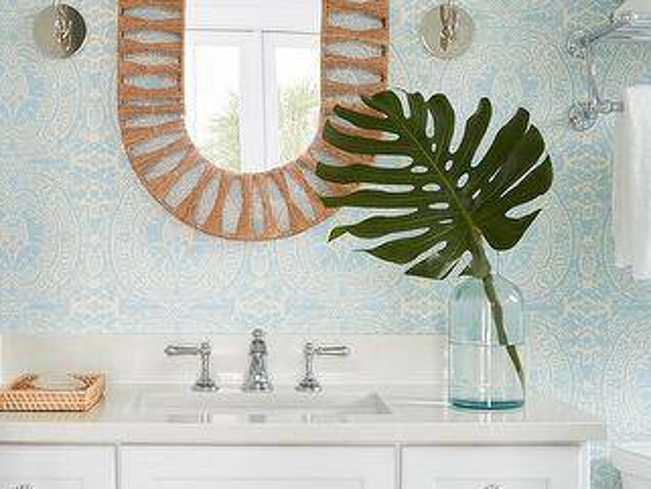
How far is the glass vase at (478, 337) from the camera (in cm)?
216.6
